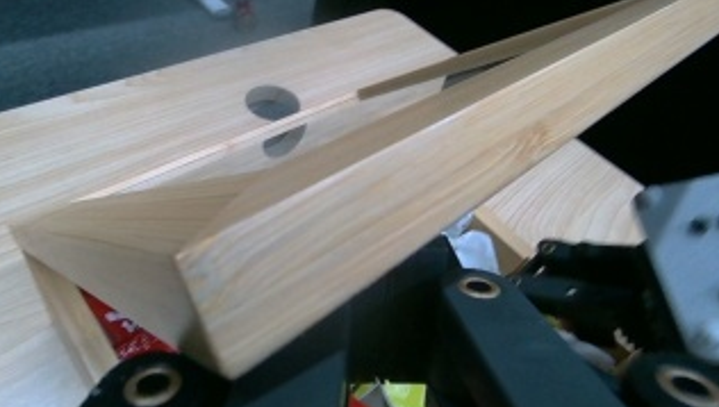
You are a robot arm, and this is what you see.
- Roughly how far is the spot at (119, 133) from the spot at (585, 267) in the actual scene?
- about 32.8 cm
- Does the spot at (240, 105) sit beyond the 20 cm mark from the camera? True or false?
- true
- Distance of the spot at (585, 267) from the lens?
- about 21.9 cm
